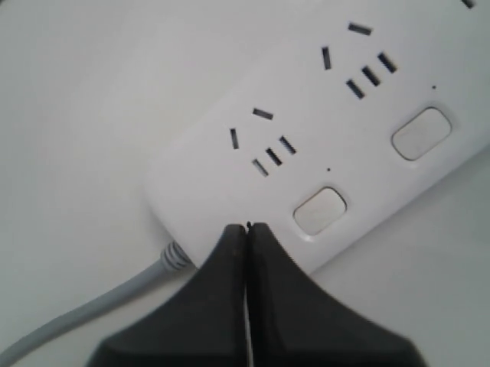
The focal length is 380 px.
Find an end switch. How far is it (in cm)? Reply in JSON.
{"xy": [320, 211], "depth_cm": 12.7}
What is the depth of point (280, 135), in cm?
12.6
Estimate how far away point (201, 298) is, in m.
0.07
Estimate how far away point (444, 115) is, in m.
0.12
